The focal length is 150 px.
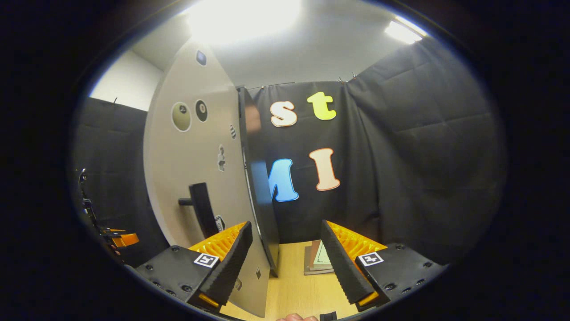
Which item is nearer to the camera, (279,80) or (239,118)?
(239,118)

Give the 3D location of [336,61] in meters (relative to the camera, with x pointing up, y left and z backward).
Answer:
(1.046, -0.461, -0.909)

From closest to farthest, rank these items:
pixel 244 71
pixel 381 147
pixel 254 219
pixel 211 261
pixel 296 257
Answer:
pixel 211 261, pixel 254 219, pixel 296 257, pixel 381 147, pixel 244 71

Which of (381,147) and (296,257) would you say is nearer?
(296,257)

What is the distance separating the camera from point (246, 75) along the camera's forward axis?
128.3cm

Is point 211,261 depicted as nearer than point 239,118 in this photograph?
Yes

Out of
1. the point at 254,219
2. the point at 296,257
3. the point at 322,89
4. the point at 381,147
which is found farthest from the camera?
the point at 322,89

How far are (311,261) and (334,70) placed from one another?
65.48 inches

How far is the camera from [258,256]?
35.1cm

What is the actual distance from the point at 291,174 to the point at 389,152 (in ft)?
2.11

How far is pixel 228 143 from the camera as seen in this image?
322 mm

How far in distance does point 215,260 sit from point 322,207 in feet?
2.91

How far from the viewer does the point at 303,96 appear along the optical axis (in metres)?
1.01

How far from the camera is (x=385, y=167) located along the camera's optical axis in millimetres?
716

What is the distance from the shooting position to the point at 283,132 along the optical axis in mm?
929

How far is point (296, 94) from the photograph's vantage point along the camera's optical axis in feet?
3.32

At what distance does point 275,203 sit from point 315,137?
556 millimetres

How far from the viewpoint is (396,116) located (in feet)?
1.98

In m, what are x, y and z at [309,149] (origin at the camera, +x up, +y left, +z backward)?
(0.108, -0.161, -0.930)

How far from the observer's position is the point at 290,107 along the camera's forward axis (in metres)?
0.97

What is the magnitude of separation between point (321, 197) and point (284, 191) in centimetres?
24.2

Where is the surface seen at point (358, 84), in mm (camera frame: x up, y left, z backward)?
(727, -591, -871)

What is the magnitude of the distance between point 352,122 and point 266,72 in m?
1.12
